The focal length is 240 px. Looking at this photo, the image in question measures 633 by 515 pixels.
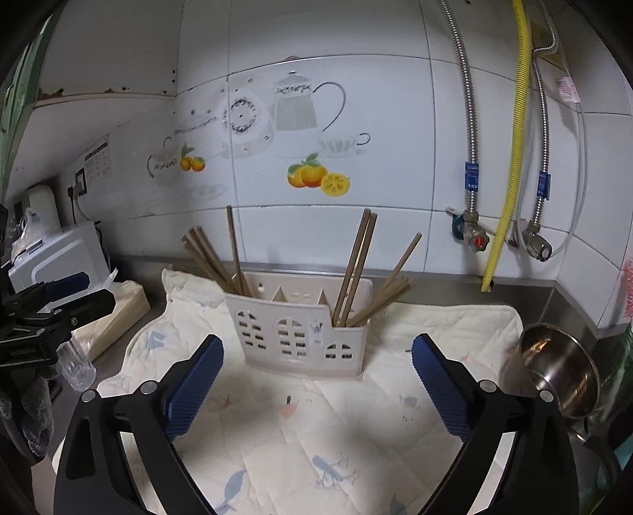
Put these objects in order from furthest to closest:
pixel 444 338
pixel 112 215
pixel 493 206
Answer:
pixel 112 215 → pixel 444 338 → pixel 493 206

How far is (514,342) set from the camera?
328mm

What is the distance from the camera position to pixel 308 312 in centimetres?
28.2

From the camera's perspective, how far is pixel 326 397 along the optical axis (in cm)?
31.1

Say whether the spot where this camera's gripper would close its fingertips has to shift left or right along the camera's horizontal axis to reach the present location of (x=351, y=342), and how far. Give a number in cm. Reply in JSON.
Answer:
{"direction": "right", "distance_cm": 4.4}

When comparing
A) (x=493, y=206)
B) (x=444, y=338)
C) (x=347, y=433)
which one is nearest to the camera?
(x=347, y=433)

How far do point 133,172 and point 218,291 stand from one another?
0.365 metres

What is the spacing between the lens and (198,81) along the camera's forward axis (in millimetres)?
309

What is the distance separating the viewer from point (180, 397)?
0.219ft

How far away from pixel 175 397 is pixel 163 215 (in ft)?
1.698

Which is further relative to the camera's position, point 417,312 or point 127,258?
point 127,258

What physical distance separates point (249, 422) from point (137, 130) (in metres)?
0.613

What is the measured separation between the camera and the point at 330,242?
40.8 centimetres

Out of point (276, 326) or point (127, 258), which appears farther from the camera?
point (127, 258)

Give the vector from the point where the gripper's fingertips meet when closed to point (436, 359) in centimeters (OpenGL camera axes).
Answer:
(4.8, 0.0, 4.4)

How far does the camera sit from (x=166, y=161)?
15.57 inches

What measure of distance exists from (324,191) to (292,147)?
8.7 centimetres

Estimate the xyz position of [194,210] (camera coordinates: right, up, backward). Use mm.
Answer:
(-244, 117, -436)

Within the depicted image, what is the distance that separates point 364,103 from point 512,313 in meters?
0.446

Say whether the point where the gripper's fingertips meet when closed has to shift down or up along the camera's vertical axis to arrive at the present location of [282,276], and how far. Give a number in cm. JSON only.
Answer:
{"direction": "up", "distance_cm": 2.6}

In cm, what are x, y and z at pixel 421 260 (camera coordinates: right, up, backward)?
(17.9, 1.6, -38.5)

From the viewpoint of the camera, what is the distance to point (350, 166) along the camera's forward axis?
34.2cm

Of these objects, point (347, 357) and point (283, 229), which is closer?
point (347, 357)

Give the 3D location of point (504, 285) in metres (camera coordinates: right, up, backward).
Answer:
(0.335, -0.028, -0.338)

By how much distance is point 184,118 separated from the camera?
1.139ft

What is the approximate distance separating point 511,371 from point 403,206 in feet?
0.981

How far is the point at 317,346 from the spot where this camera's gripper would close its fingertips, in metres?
0.192
